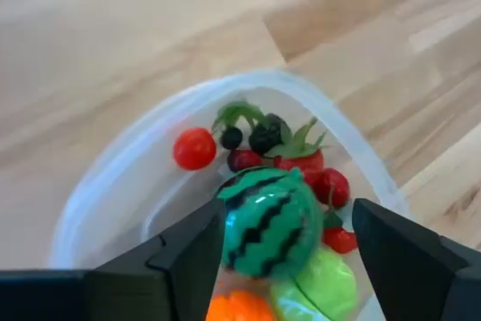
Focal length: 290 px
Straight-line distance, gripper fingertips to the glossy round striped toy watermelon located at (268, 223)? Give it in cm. 1.5 cm
